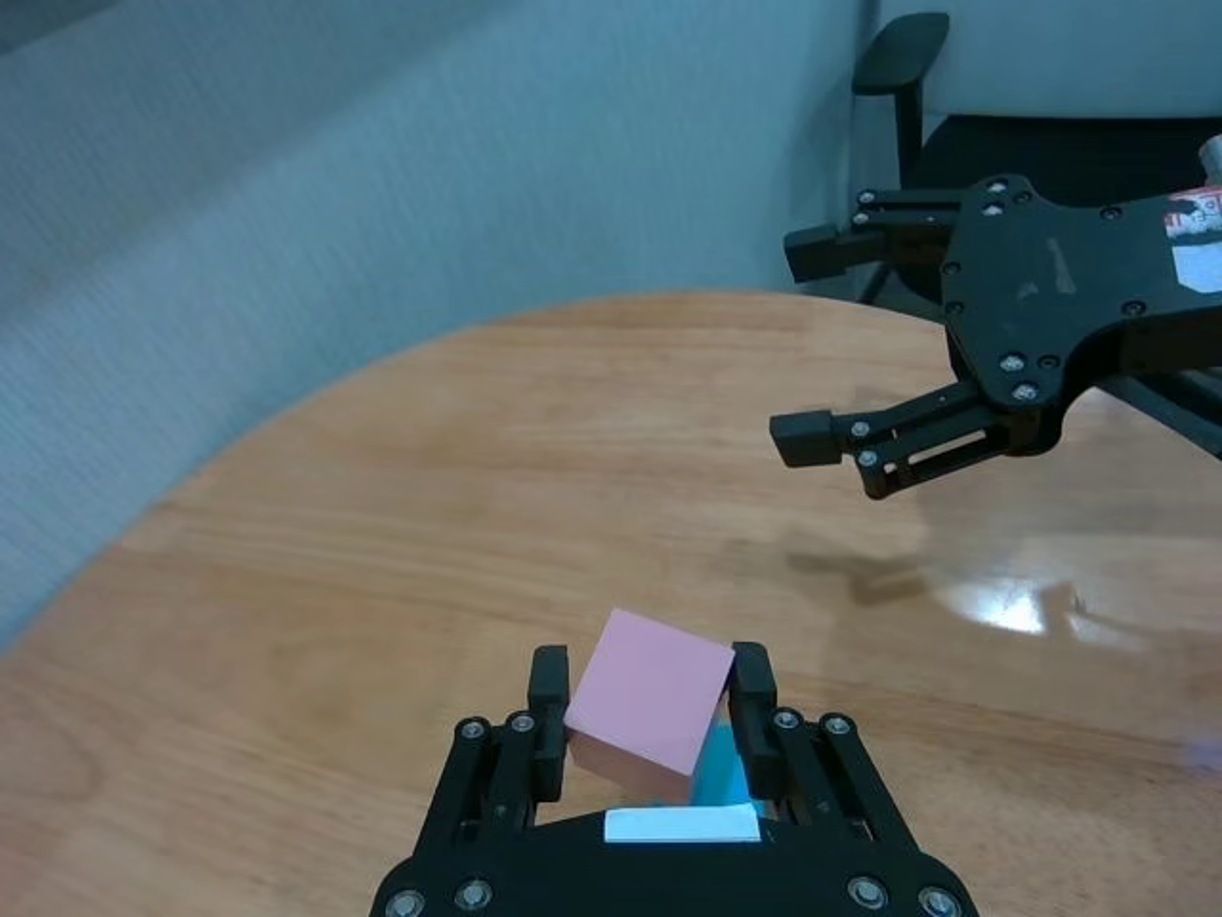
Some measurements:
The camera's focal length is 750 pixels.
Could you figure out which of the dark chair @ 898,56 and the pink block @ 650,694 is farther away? the dark chair
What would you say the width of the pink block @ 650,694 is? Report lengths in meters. It's about 0.029 meters across.
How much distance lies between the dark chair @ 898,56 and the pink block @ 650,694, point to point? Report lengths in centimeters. roughly 106.5 centimeters
